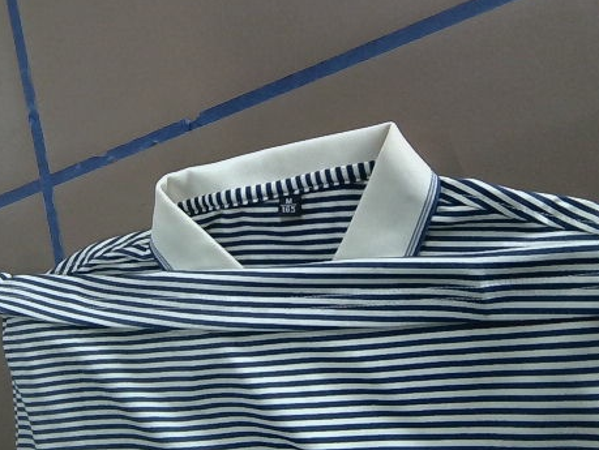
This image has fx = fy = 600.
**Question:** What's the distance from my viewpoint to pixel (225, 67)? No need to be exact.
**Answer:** Estimated at 16 in.

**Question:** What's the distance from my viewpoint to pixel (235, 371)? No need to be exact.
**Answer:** Estimated at 14 in.

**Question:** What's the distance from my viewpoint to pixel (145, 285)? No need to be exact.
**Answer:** Estimated at 15 in.

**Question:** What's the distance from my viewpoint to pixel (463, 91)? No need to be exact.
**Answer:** Estimated at 13 in.

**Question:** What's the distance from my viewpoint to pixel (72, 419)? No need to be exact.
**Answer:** Estimated at 16 in.

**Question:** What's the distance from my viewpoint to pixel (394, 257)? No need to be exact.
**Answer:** Estimated at 13 in.

